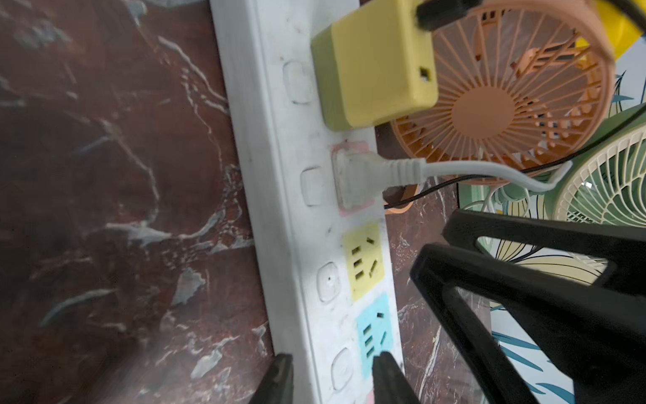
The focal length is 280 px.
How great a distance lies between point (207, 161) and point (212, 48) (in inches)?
1.85

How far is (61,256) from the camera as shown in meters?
0.085

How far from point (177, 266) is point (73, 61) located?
0.070 meters

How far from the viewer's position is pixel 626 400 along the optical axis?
0.069 meters

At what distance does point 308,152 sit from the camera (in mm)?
126

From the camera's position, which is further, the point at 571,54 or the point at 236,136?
the point at 571,54

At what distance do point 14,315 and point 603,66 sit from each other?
25.4 cm

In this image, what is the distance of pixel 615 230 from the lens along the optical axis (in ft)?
0.344

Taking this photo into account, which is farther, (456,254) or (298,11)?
(298,11)

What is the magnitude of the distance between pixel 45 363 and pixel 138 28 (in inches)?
4.07

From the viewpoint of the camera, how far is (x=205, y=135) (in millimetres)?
121

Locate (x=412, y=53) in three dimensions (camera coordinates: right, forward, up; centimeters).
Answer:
(3.3, 10.3, 5.1)

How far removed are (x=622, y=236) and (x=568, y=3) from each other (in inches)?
4.11

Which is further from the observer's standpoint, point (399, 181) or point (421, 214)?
point (421, 214)

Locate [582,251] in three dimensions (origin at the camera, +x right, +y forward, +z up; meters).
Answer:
(0.101, 0.106, -0.018)

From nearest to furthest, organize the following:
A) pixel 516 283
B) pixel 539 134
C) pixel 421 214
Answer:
pixel 516 283 → pixel 539 134 → pixel 421 214

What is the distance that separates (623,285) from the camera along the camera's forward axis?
10.2cm

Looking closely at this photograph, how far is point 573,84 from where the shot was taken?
0.156 metres

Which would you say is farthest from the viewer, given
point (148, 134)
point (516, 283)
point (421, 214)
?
point (421, 214)

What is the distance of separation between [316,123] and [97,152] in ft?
0.267

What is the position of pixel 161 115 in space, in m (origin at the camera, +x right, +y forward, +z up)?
(-0.060, 0.108, 0.030)

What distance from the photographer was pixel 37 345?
80mm

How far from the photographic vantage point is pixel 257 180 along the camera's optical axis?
0.122 meters
